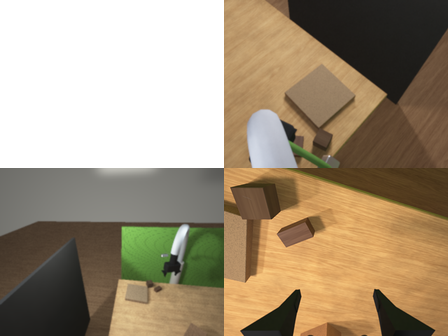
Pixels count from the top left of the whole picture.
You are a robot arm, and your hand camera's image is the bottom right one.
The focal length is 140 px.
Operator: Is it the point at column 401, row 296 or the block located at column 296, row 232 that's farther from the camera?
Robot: point at column 401, row 296
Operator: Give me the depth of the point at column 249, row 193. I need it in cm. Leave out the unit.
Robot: 18
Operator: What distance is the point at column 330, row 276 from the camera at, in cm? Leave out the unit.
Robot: 32
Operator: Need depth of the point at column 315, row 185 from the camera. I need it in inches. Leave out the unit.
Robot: 8
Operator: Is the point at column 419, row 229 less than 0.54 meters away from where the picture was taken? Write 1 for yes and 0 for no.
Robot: 1
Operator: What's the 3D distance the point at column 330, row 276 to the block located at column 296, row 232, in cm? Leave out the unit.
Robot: 14
